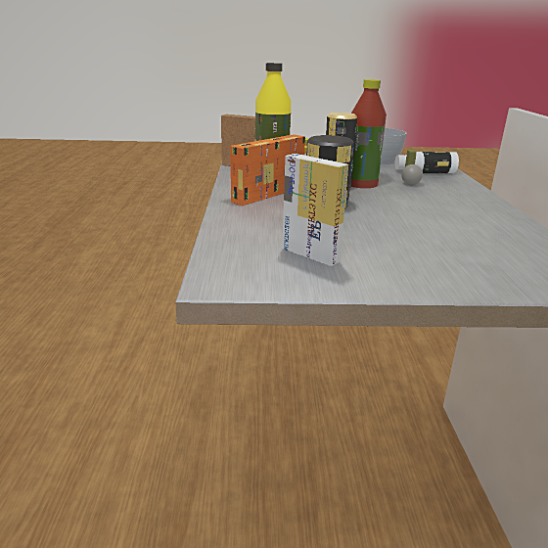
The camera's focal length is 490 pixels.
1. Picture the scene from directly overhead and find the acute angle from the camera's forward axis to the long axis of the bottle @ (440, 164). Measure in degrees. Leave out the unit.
86
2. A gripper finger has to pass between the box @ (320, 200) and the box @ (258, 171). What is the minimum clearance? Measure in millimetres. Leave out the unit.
181
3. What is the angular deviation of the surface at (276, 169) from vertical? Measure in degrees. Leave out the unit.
0
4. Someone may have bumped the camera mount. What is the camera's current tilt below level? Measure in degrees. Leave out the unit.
26
